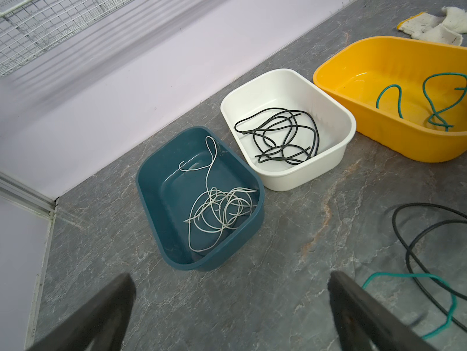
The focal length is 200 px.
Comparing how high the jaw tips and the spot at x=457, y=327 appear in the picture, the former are higher.
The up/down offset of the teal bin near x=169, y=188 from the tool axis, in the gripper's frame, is 12.4 cm down.
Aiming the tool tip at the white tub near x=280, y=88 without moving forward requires 12.3 cm right and 4.8 cm up.
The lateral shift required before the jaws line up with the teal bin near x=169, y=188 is 11.5 cm left.
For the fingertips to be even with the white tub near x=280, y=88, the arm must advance 40.1 cm.
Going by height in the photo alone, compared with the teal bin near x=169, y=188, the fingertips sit lower.
